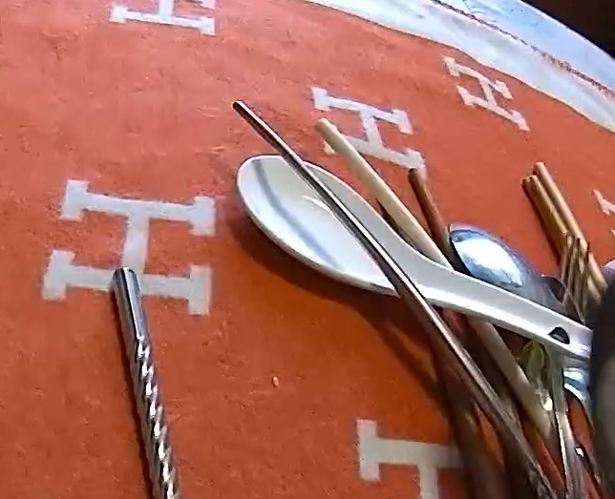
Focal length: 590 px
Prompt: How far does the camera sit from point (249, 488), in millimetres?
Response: 133 mm

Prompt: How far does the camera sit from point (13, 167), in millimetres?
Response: 167 mm

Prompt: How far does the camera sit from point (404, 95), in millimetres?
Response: 276 mm

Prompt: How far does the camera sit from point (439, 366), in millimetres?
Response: 180 mm

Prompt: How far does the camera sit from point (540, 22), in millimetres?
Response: 505 mm

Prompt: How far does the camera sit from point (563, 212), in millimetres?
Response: 265 mm

